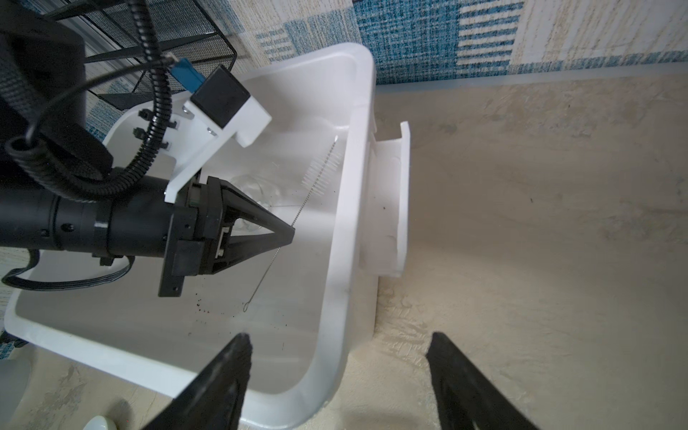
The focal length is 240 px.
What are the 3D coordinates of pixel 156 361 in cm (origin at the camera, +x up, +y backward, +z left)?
(-8.0, -13.9, 10.6)

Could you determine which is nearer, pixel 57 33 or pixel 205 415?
pixel 205 415

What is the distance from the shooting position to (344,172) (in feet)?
0.469

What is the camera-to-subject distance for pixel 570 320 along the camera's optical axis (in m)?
0.212

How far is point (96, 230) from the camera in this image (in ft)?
0.487

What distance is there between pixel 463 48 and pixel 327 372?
41.6cm

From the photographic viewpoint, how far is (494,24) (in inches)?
12.26

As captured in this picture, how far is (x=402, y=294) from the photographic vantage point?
0.879 feet

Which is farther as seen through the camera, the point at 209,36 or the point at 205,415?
the point at 209,36

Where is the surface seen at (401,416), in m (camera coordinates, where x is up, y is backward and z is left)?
(-0.179, -0.227, -0.057)

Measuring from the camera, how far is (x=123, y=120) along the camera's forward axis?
292 mm

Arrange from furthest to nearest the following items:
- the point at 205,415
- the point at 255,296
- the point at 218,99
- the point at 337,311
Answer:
the point at 255,296 → the point at 218,99 → the point at 337,311 → the point at 205,415

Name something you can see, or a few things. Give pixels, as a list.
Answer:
- glass dish (249,189)

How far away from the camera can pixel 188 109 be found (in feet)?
0.537

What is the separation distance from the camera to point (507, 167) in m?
0.282

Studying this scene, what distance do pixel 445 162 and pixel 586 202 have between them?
141 mm

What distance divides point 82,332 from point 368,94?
0.272 m

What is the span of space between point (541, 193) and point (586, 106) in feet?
0.389
